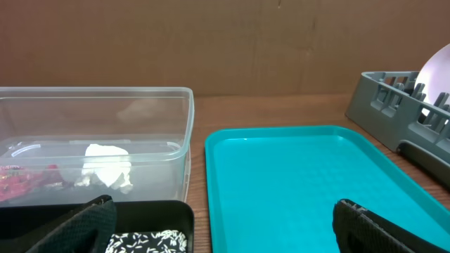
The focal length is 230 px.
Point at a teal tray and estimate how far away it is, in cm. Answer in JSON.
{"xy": [283, 171], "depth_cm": 36.3}
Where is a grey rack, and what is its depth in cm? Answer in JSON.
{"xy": [387, 106], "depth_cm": 44.5}
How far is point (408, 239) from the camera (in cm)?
6.2
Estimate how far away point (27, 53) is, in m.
0.510
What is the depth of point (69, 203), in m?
0.246
